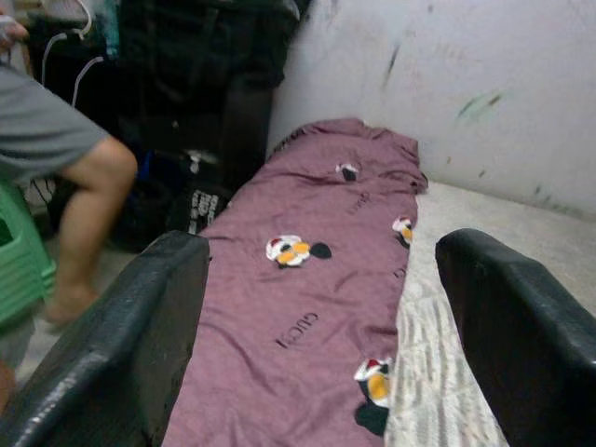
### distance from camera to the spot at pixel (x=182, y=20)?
It's about 96.5 centimetres away.

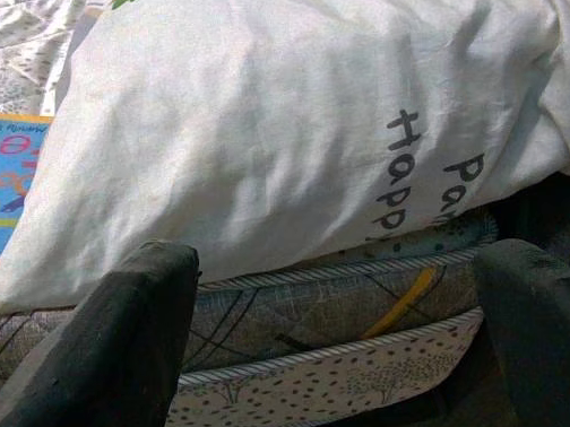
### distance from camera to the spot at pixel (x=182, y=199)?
It's about 22.9 centimetres away.

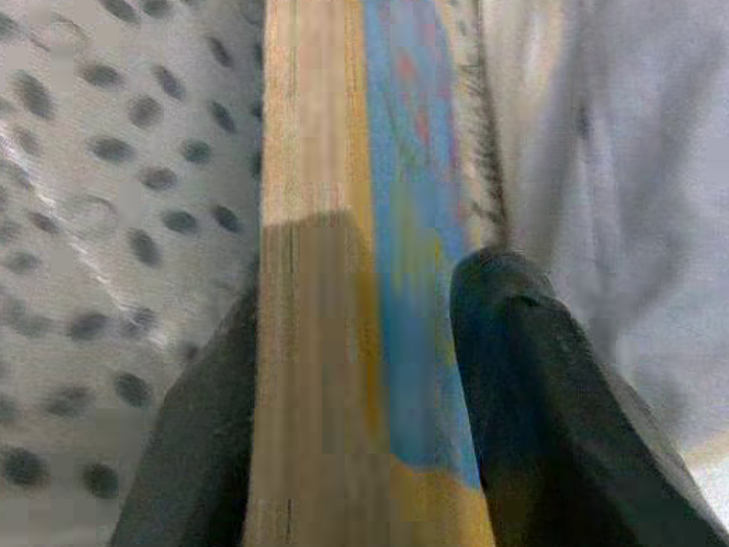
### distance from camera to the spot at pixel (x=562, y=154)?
It's about 23.1 centimetres away.

